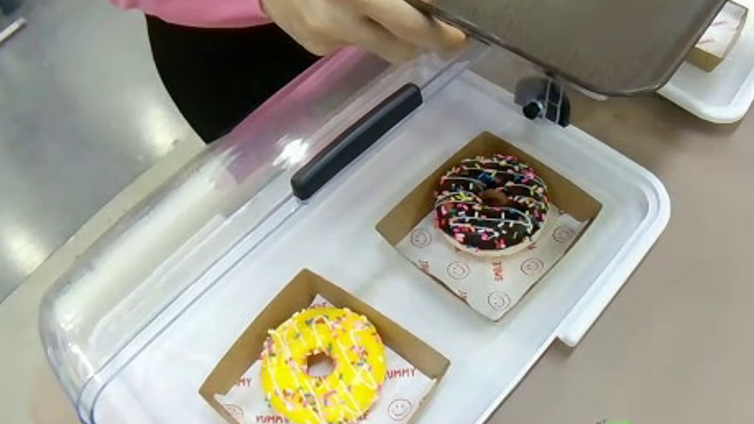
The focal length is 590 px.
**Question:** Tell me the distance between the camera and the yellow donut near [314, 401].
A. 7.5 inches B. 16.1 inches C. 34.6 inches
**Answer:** B

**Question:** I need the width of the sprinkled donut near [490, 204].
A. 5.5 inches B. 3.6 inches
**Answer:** B

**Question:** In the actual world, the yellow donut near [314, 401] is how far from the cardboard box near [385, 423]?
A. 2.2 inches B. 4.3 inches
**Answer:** A

